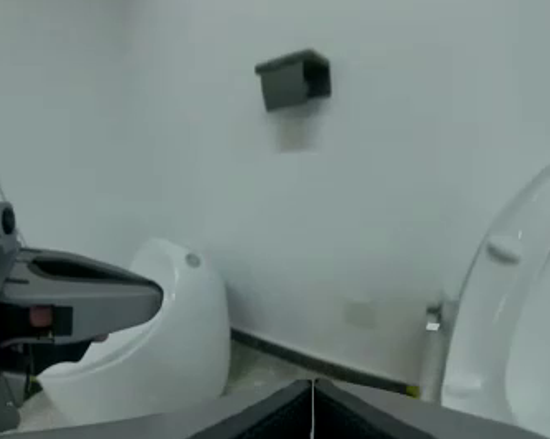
point (522, 415) depth (from camera) = 16.2 cm.
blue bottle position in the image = No blue bottle visible.
camera depth of point (341, 213) = 68.6 cm.
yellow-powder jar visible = No.
